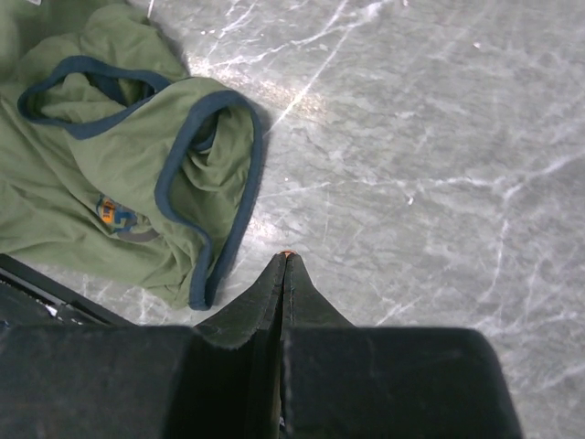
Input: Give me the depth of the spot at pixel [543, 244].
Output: 33.7 centimeters
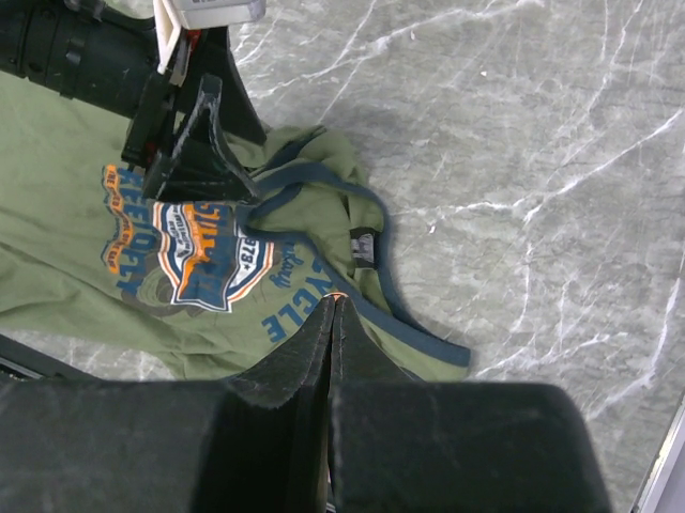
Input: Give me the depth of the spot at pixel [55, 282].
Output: 44.8 centimeters
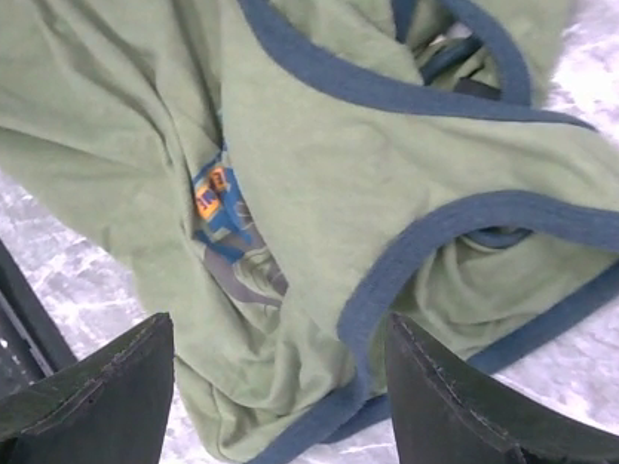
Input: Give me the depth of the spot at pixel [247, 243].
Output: 31.0 centimeters
